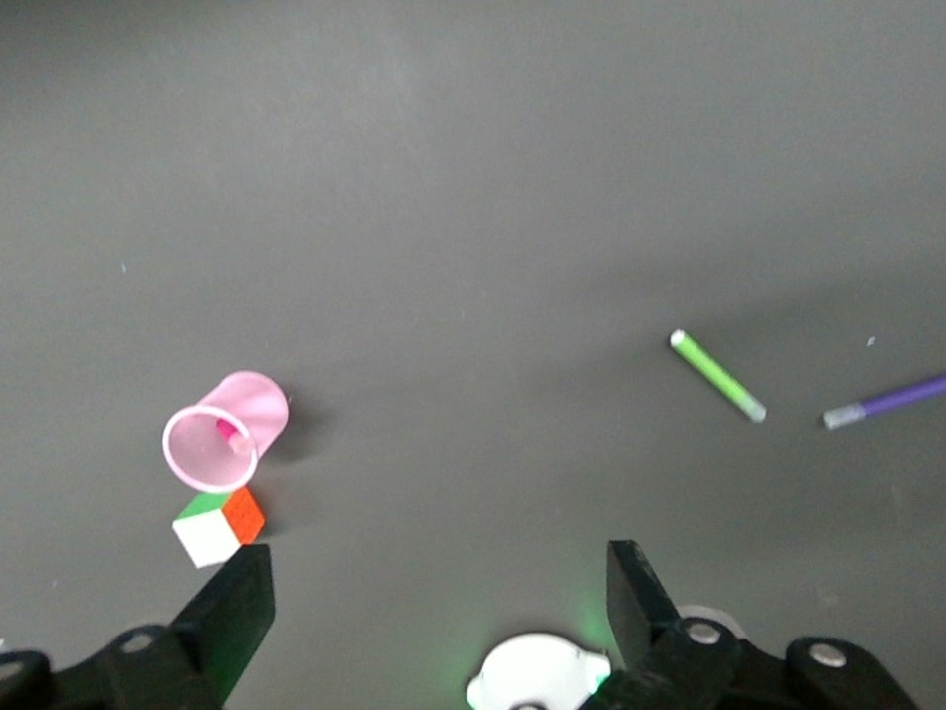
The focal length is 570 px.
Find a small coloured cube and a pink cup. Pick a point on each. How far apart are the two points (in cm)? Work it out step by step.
Small coloured cube: at (218, 524), depth ≈ 60.7 cm
Pink cup: at (218, 437), depth ≈ 58.0 cm
Offset across the image ≈ 9.8 cm
Depth offset = 60.7 − 58.0 = 2.7 cm
Total distance = √(offset across the image² + depth offset²) = √(9.8² + 2.7²) = 10.2 cm
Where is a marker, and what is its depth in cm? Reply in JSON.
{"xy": [688, 348], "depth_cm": 56.4}
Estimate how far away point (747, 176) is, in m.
0.52
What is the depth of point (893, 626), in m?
0.68
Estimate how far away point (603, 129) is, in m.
0.51
